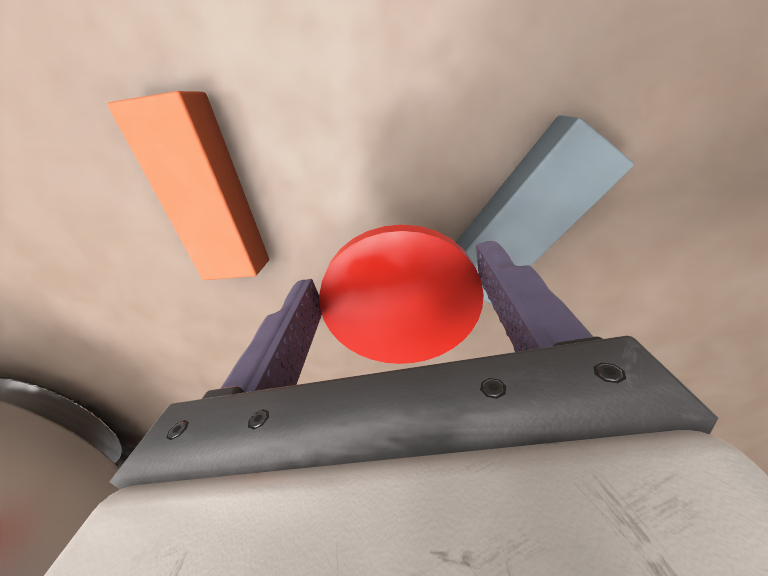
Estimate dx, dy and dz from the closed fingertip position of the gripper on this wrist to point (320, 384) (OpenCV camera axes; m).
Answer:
(-0.021, 0.028, -0.084)

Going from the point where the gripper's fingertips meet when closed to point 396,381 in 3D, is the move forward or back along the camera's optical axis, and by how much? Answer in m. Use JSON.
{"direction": "back", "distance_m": 0.089}

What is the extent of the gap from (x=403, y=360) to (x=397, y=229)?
8.2 centimetres

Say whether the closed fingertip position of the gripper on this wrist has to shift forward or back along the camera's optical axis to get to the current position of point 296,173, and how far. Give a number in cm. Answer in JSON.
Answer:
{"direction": "forward", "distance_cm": 7.1}

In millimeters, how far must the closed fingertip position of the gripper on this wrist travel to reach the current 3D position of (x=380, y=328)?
29

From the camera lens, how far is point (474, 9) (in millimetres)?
167

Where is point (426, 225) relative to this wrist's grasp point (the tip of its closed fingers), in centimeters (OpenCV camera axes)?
(3.0, -4.7, 8.8)

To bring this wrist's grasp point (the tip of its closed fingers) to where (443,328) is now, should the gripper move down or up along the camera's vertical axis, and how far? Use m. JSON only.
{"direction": "down", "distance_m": 0.027}

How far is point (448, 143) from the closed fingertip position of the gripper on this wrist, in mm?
118

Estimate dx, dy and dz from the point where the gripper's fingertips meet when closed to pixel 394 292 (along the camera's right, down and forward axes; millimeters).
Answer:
(0, 8, -7)

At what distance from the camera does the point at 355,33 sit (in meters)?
0.176

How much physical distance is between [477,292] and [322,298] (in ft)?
0.260

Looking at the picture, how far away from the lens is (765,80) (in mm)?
176

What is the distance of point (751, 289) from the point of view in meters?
0.255

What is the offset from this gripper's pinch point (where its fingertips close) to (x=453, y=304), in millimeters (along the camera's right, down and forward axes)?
(30, 14, -3)

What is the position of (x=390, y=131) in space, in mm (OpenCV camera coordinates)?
(5, -110, 204)

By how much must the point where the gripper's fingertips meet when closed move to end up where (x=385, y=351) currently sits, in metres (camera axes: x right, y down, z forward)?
(-0.005, 0.042, 0.016)

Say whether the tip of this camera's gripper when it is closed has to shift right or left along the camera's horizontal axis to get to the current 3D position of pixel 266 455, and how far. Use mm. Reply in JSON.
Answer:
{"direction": "left", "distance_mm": 28}

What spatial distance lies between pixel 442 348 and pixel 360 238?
0.262 feet

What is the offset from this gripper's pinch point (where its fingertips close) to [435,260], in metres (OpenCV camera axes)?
(0.018, -0.008, -0.017)
